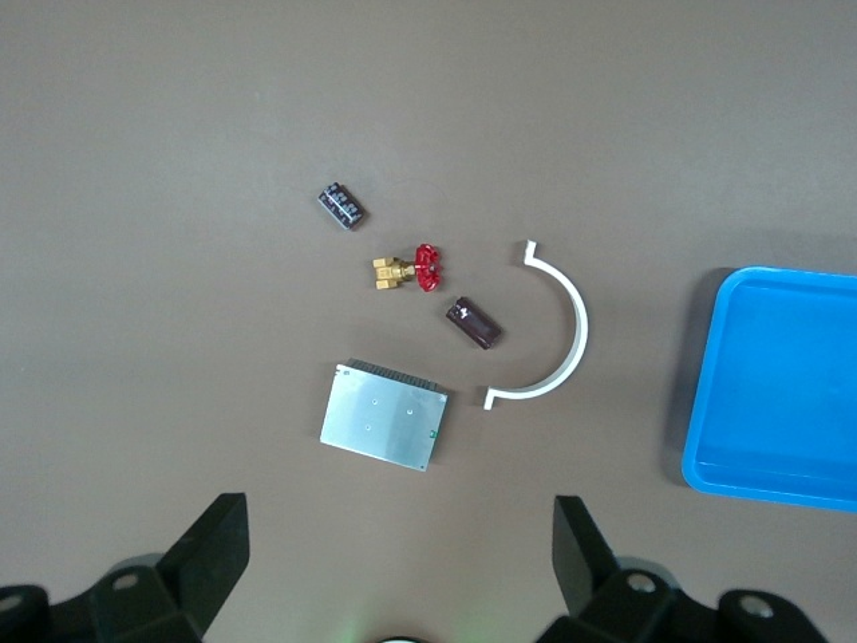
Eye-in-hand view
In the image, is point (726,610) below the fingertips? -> yes
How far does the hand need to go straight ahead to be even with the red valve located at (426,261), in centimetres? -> 40.3cm
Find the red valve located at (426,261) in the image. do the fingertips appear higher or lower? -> lower
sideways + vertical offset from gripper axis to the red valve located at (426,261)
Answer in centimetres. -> right by 0.3cm, up by 9.7cm
